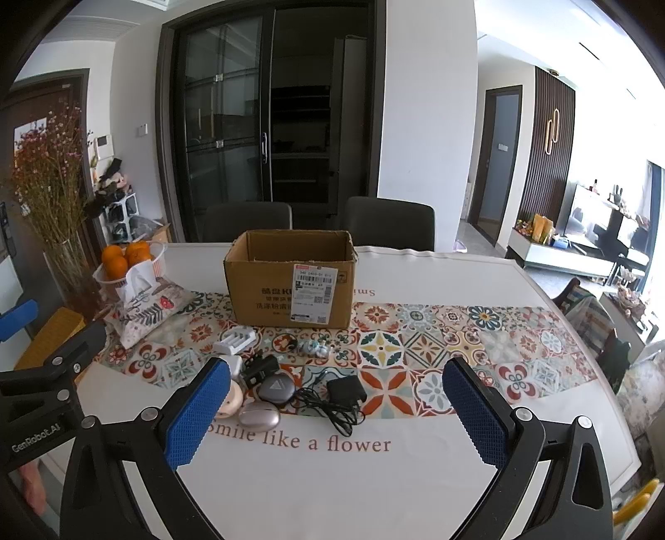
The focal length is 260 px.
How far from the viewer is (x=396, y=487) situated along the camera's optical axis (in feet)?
0.84

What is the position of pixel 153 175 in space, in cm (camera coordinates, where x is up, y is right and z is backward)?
(84.3, -138.9, -144.4)

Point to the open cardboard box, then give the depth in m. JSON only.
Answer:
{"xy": [291, 278], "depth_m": 0.441}

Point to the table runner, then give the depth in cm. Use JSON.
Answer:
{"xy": [436, 336], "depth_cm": 50.1}

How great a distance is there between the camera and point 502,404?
0.224ft

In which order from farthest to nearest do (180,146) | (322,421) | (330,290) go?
(180,146) → (330,290) → (322,421)

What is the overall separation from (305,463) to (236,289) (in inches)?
12.63

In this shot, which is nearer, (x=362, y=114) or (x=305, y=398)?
(x=305, y=398)

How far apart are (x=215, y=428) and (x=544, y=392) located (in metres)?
0.60

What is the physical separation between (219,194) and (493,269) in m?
1.78

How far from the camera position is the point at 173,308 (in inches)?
19.82

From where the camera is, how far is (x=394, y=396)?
386 millimetres

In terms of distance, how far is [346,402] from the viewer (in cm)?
35.3

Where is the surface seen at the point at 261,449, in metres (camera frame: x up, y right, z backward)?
(-0.232, -0.106, -0.300)

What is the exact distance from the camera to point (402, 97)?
3.867 ft

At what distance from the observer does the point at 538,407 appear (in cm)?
32.9

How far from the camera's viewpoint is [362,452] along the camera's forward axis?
0.30 meters

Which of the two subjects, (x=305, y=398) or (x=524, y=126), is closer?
(x=305, y=398)

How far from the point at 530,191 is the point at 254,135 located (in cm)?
274.1
